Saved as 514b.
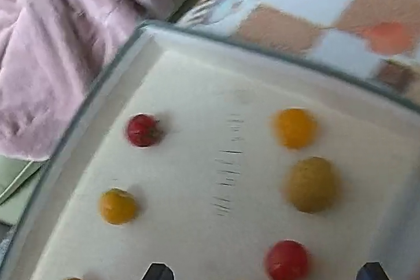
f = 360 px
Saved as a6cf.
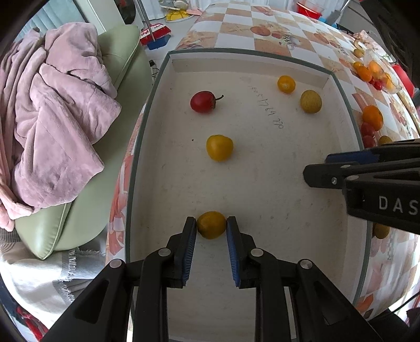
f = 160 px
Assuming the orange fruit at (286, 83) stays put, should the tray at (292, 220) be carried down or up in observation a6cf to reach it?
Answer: Up
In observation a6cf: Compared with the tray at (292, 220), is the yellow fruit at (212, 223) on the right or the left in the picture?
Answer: Left
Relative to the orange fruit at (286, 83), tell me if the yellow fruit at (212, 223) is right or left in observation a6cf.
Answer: Left
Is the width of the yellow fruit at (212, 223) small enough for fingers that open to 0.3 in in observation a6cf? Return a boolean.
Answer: False
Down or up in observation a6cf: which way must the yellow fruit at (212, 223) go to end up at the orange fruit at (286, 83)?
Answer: Up
